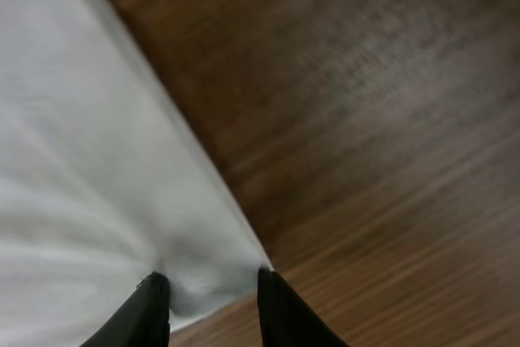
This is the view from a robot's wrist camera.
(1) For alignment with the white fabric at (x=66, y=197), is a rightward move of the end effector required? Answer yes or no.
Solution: No.
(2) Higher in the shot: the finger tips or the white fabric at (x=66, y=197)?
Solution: The white fabric at (x=66, y=197).
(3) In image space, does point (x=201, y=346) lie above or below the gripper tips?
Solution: Below.
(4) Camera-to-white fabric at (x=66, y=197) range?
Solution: 8.0 centimetres.
